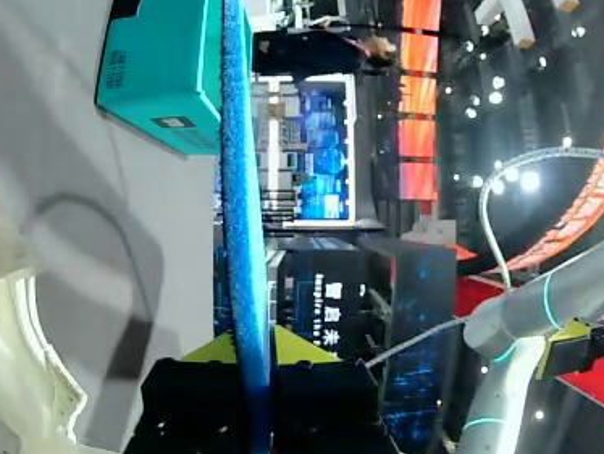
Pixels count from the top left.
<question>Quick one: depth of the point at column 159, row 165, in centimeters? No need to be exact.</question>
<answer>approximately 56 centimeters</answer>
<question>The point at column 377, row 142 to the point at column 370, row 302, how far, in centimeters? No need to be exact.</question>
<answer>approximately 349 centimeters</answer>
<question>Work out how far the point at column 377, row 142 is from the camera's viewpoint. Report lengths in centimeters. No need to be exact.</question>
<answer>approximately 547 centimeters</answer>
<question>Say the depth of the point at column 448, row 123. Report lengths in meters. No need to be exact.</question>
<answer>approximately 5.35 meters</answer>
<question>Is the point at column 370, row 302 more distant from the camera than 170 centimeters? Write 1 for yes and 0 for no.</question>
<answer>1</answer>
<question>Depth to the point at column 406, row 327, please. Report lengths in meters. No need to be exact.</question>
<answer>approximately 2.54 meters</answer>
